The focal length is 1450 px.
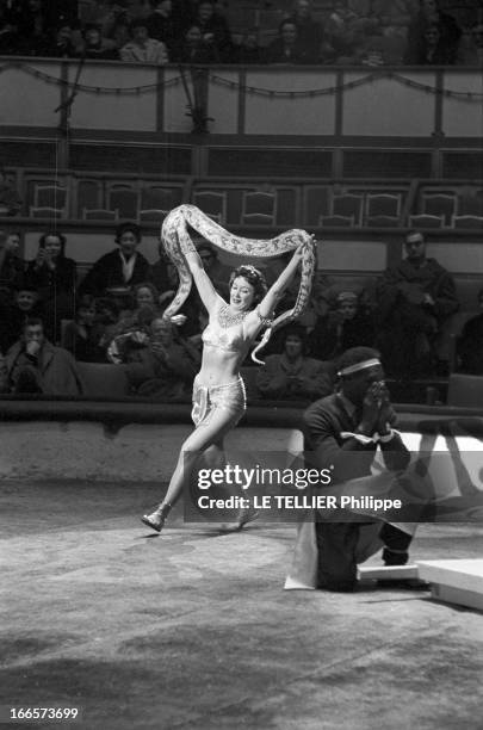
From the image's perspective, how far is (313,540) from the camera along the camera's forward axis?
8.13m

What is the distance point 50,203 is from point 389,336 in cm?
492

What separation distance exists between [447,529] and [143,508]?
2.45 meters

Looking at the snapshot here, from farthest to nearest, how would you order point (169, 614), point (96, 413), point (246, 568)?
point (96, 413)
point (246, 568)
point (169, 614)

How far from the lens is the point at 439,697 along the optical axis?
19.2ft

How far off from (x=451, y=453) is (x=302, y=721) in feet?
23.1

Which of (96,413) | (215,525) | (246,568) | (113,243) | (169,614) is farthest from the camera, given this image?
(113,243)

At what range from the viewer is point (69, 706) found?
564 centimetres

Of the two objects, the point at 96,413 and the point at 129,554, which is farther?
the point at 96,413

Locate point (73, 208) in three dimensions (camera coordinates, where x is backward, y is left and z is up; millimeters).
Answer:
(-16781, 1946, 1815)

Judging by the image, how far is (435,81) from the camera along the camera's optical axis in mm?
17594

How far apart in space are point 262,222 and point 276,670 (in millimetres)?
10783

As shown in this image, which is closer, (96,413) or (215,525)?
(215,525)

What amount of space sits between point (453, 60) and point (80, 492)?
8.05 m

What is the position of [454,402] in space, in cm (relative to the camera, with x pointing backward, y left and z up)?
(-1349, -199, -35)

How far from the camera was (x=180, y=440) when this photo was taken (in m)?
13.2

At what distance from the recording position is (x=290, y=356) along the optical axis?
44.1 ft

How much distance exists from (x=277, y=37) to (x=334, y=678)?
43.1ft

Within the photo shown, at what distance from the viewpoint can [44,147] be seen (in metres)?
17.7

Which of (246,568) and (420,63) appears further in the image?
(420,63)

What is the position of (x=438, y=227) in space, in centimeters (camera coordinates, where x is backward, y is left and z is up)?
(-1623, -220, 154)

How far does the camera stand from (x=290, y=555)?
948 cm

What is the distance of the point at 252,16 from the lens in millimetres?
19453
